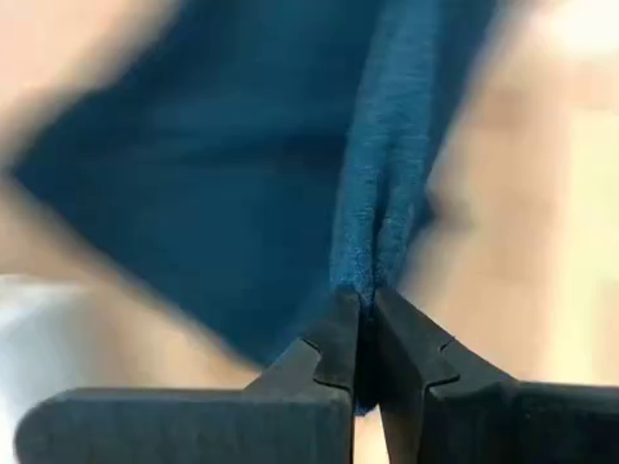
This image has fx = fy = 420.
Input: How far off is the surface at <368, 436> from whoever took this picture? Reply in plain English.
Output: In camera coordinates, the surface at <368, 436> has a depth of 211mm.
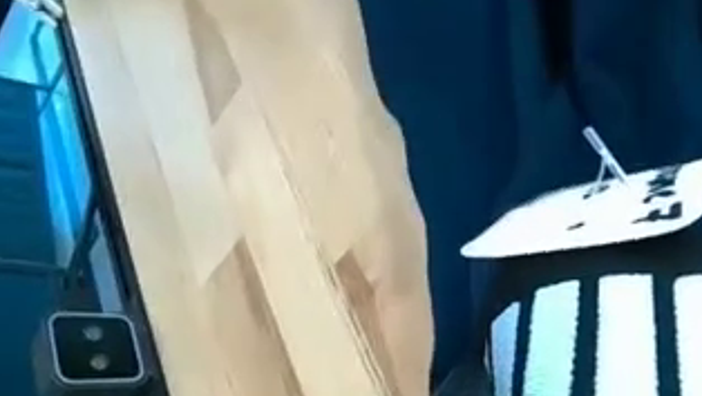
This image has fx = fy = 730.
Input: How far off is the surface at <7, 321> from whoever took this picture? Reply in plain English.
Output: In camera coordinates, the surface at <7, 321> has a depth of 2422mm.
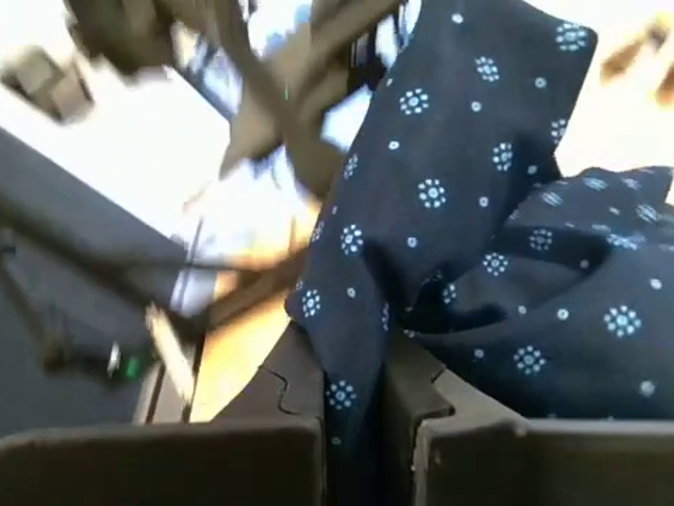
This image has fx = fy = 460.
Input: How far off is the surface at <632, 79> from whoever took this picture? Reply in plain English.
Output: In camera coordinates, the surface at <632, 79> has a depth of 438mm.
